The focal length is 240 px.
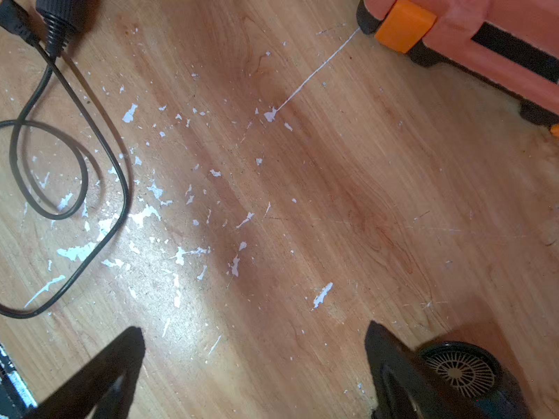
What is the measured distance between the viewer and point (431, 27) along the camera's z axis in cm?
20.3

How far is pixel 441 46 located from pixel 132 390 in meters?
0.299

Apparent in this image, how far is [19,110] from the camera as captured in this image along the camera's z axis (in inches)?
8.21

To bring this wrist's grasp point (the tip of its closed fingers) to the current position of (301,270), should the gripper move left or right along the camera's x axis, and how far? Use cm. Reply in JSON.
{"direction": "right", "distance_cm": 3.0}

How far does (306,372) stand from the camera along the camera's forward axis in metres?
0.240

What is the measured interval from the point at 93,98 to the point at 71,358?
0.801 feet

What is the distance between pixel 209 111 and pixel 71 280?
0.636 ft

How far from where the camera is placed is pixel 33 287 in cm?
21.2

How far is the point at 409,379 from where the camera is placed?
7.6cm

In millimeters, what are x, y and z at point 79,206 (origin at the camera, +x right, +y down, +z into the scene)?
(-187, -3, 200)

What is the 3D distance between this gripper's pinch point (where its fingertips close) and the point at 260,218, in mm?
144

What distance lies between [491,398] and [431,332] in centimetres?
6.6

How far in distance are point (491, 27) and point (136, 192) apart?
0.348 m

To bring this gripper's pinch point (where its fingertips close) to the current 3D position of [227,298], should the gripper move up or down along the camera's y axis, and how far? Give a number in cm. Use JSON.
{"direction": "down", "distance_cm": 3.3}

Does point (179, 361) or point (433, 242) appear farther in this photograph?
point (433, 242)

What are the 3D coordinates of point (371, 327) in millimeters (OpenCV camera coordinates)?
(36, 44, 99)

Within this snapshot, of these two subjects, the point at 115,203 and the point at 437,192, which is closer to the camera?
the point at 115,203

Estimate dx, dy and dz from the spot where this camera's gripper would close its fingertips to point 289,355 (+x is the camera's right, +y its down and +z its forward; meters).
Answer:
(0.018, 0.086, 0.142)

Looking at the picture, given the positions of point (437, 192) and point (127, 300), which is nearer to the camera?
point (127, 300)

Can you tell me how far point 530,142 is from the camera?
258 mm

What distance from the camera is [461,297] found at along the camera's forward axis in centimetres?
25.4

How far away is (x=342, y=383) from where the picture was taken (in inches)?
9.60

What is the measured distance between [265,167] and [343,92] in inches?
4.14

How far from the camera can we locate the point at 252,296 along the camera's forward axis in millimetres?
234

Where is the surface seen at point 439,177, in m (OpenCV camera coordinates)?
(0.156, -0.030, 0.250)
